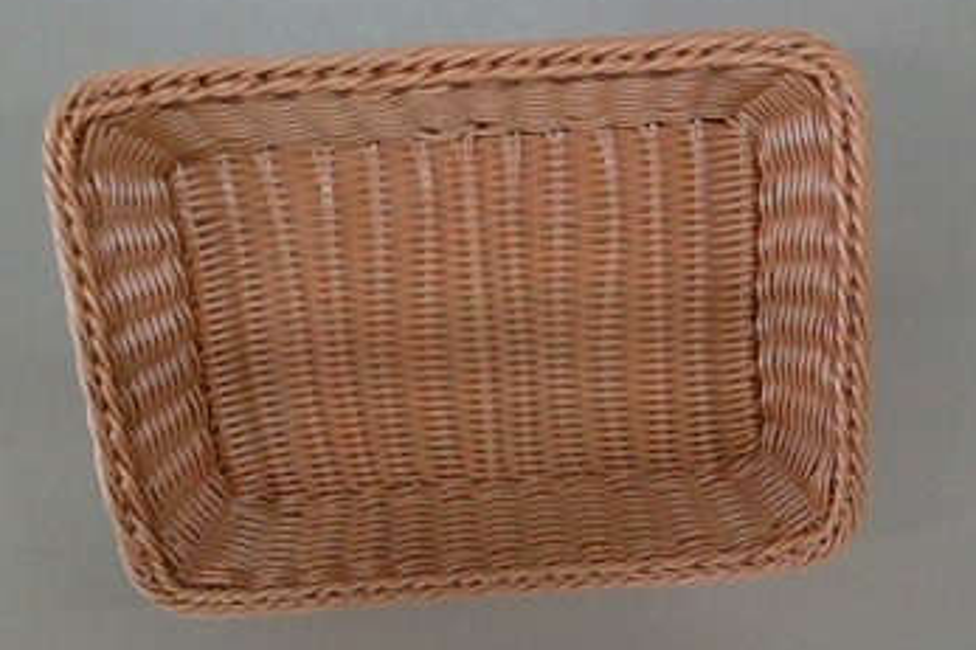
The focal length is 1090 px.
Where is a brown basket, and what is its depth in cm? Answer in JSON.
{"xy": [445, 322], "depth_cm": 52.7}
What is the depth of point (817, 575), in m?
0.583
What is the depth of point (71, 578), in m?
0.559
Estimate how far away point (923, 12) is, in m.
0.510
